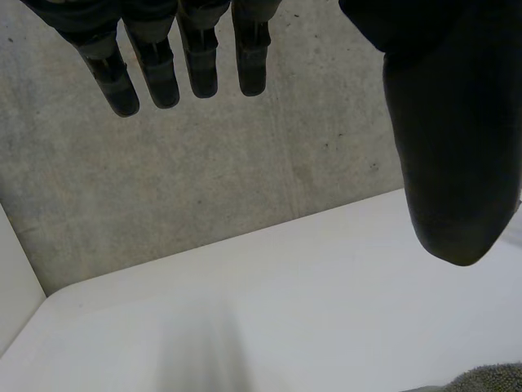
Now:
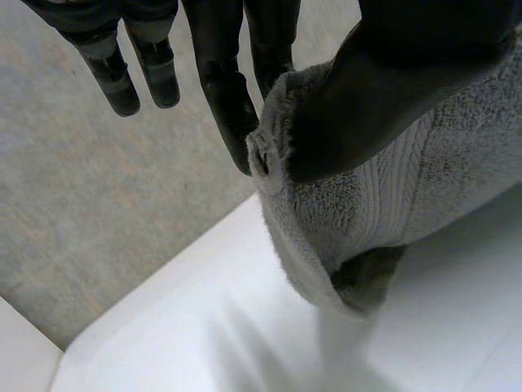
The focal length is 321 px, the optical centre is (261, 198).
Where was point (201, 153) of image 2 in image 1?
[224, 179]
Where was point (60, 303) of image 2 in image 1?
[59, 256]
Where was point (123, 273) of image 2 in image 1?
[118, 252]
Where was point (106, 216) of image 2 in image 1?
[123, 202]
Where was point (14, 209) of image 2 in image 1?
[52, 168]
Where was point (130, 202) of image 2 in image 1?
[147, 197]
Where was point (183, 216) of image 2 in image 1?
[187, 225]
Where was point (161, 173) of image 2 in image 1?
[182, 183]
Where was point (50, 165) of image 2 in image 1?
[95, 144]
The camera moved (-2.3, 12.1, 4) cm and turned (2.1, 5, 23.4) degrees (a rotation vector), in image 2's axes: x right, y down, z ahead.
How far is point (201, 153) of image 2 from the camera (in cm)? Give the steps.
Same point in image 1: (224, 179)
Lens distortion: small
Without the rotation = (224, 179) rotated by (-2.1, -5, -23.4) degrees = (194, 212)
Shift in y = 212 - 153 = 59 px
Pixels from centre = 212 - 198 = 14 px
Depth = (focal length · move down - pixels from centre · move ahead) / shift = (321 · 12.1 - 14 · 4) / 59 = (3884.1 - 56) / 59 = 3828.1 / 59 = 64.9 cm
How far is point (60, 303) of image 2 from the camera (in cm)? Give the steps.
Same point in image 1: (59, 256)
Lens distortion: small
Without the rotation = (59, 256) rotated by (-2.1, -5, -23.4) degrees = (62, 359)
Shift in y = 359 - 303 = 56 px
Pixels from centre = 359 - 198 = 161 px
Depth = (focal length · move down - pixels from centre · move ahead) / shift = (321 · 12.1 - 161 · 4) / 56 = (3884.1 - 644) / 56 = 3240.1 / 56 = 57.9 cm
